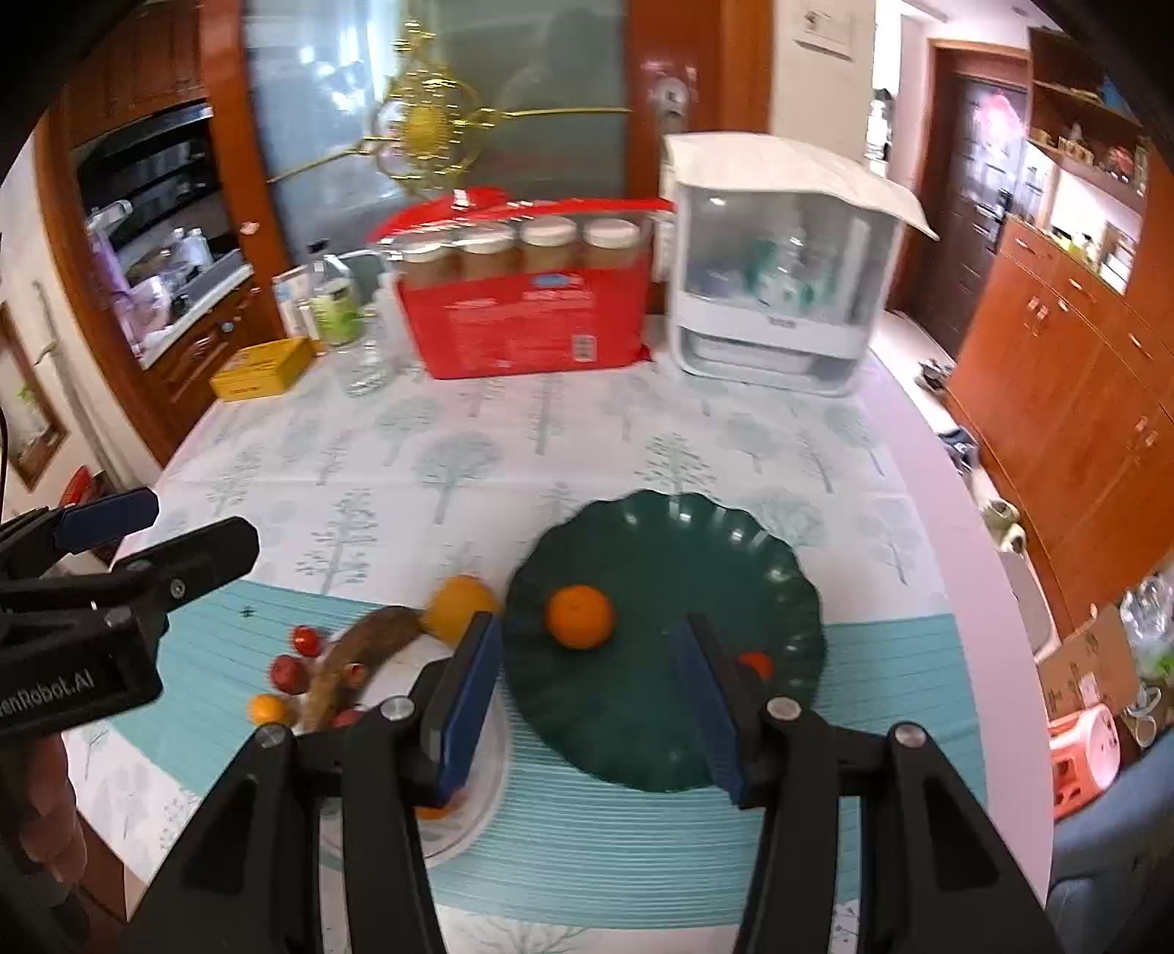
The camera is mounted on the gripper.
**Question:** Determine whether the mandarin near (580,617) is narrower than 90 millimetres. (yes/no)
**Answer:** Yes.

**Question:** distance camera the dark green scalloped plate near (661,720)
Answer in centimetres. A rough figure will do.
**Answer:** 28 centimetres.

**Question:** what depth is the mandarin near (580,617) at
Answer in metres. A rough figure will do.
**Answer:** 0.30 metres.

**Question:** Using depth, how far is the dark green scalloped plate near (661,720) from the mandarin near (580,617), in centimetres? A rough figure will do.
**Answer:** 9 centimetres.

